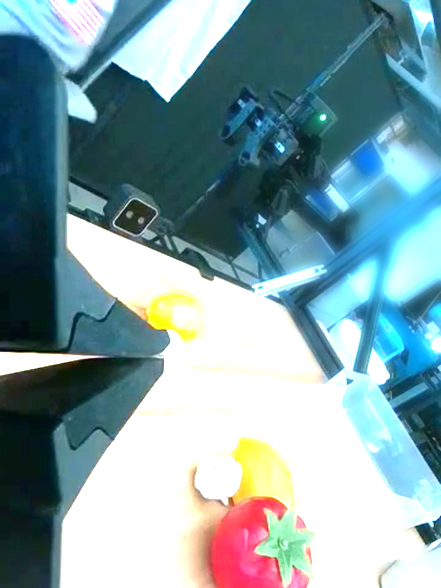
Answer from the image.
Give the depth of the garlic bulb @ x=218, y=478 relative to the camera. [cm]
29.0 cm
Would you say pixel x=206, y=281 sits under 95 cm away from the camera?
yes
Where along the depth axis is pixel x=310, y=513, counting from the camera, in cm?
39.7 cm
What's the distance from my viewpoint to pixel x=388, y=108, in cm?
270.2 cm
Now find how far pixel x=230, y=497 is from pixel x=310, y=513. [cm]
13.0 cm
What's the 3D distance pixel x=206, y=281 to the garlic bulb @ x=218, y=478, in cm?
33.3 cm
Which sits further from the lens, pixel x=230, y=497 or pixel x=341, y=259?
pixel x=341, y=259
